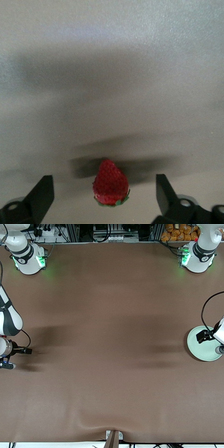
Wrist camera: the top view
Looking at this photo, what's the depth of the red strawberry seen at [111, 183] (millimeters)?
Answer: It's 149mm away.
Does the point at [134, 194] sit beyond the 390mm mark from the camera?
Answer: no
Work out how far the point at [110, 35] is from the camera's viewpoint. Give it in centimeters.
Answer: It's about 12.4cm away.
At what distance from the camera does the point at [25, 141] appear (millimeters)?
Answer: Its depth is about 153mm.
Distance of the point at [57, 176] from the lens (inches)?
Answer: Close to 6.5in.
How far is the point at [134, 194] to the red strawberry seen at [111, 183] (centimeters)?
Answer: roughly 3.6cm
